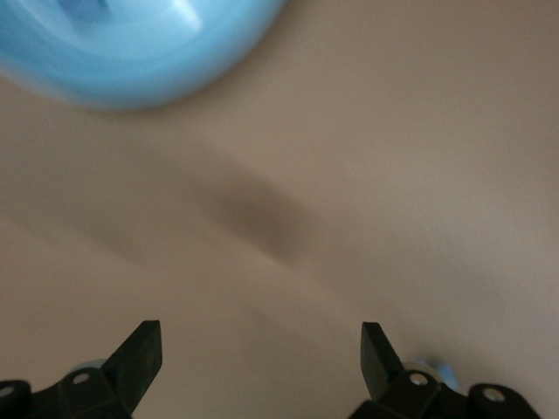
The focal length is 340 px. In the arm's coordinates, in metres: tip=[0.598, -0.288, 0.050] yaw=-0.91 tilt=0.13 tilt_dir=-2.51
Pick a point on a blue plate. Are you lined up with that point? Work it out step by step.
Blue plate: pixel (109, 54)
Where the gripper would land: (266, 290)
Offset right in the image ≈ -0.077 m
Offset up in the image ≈ 0.142 m
Image right, in the arm's axes = (cos(yaw), sin(yaw)) = (cos(-0.91), sin(-0.91)) = (0.614, -0.790)
Image up, in the arm's axes = (-sin(yaw), cos(yaw)) = (0.790, 0.614)
Move = offset right × image right + offset up × image up = -0.077 × (0.614, -0.790) + 0.142 × (0.790, 0.614) = (0.065, 0.148) m
Target = tip + move = (0.598, -0.288) + (0.065, 0.148) = (0.663, -0.140) m
Distance to move = √(0.065² + 0.148²) = 0.162 m
Lined up (within 0.02 m)? 0.162 ≥ 0.02, so no
